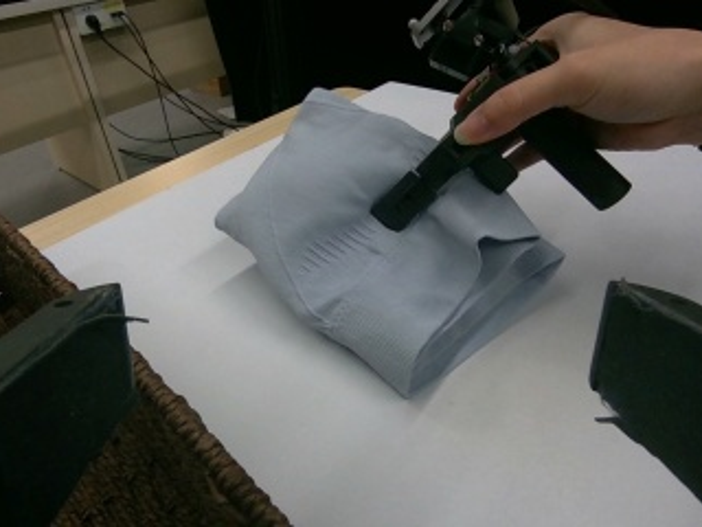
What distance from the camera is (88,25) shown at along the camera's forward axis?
1.375m

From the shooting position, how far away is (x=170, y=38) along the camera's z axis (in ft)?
5.246

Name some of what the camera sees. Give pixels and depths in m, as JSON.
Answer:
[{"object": "cloth", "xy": [352, 264], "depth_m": 0.310}]

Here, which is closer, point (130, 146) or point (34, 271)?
point (34, 271)

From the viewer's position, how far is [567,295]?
35.1cm

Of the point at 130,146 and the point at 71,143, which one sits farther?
the point at 130,146

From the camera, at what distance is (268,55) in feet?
4.451

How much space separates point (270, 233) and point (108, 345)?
236 millimetres

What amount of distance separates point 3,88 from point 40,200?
0.591 meters

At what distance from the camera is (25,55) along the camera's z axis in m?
1.303

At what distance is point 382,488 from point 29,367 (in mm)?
212

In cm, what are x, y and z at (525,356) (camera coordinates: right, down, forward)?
(10.9, 5.9, 30.6)

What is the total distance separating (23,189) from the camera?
1.856 m

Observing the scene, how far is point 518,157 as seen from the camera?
329mm

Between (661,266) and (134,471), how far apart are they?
0.388 metres

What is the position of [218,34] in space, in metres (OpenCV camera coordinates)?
(-0.428, -0.739, 1.505)

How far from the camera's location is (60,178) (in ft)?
6.393
